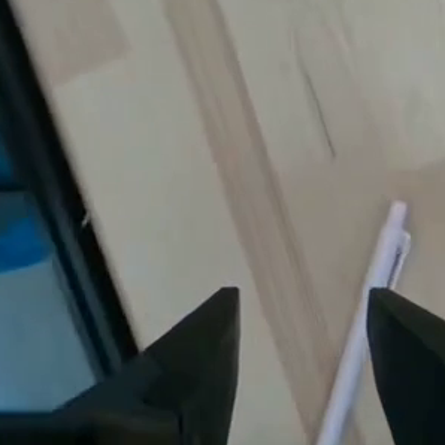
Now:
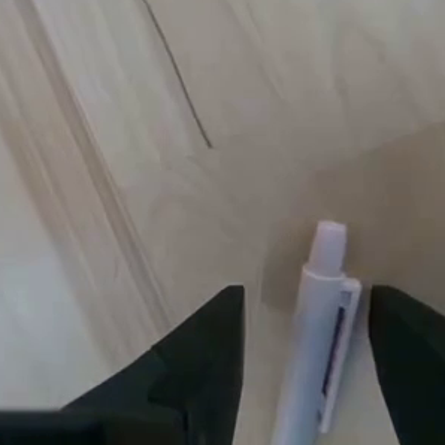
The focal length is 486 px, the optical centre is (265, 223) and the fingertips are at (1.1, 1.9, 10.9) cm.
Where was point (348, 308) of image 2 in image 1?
[403, 248]
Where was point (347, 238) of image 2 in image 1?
[406, 210]
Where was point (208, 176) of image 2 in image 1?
[331, 172]
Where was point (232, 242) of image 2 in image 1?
[341, 207]
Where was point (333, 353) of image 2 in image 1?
[391, 276]
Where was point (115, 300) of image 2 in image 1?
[267, 239]
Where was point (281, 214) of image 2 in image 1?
[370, 193]
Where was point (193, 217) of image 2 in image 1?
[320, 192]
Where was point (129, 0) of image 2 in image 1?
[298, 75]
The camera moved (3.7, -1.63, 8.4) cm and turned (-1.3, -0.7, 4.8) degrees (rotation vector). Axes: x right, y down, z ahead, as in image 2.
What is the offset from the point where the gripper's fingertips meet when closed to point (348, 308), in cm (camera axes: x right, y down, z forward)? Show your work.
Same point in image 1: (403, 248)
Lens distortion: small
Corrected for the turn = (403, 248) rotated by (1.3, 0.7, -4.8) degrees = (410, 225)
Shift in y = 225 − 308 = -83 px
Pixels from centre = 225 − 223 = 2 px
Depth = (focal length × move down − pixels from centre × move ahead) ÷ shift = (486 × (-1.63) − 2 × 8.4) ÷ (-83) = (-792.18 − 16.8) ÷ (-83) = -808.98 ÷ (-83) = 9.7 cm
Right of the camera = (x − centre x) × depth ÷ focal length = (348 − 265) × 9.7 ÷ 486 = 1.7 cm
Down from the camera = (y − centre y) × depth ÷ focal length = (308 − 223) × 9.7 ÷ 486 = 1.7 cm
From the fingertips = (right, down, depth) − fingertips = (1.7, 1.7, 9.7) − (1.1, 1.9, 10.9) = (0.6, -0.2, -1.2) cm
Between the fingers? yes
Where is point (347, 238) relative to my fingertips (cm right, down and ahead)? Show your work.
Same point in image 1: (406, 210)
Lens distortion: small
Corrected for the turn = (406, 210) rotated by (1.3, 0.7, -4.8) degrees = (411, 187)
Shift in x = 411 − 347 = 64 px
Pixels from centre = 411 − 265 = 146 px
Depth = (focal length × move right − pixels from centre × move ahead) ÷ shift = (486 × 3.7 − 146 × 8.4) ÷ 64 = (1798.2 − 1226.4) ÷ 64 = 571.8 ÷ 64 = 8.9 cm
Right of the camera = (x − centre x) × depth ÷ focal length = (347 − 265) × 8.9 ÷ 486 = 1.5 cm
Down from the camera = (y − centre y) × depth ÷ focal length = (238 − 223) × 8.9 ÷ 486 = 0.3 cm
From the fingertips = (right, down, depth) − fingertips = (1.5, 0.3, 8.9) − (1.1, 1.9, 10.9) = (0.4, -1.6, -2.0) cm
Between the fingers? no
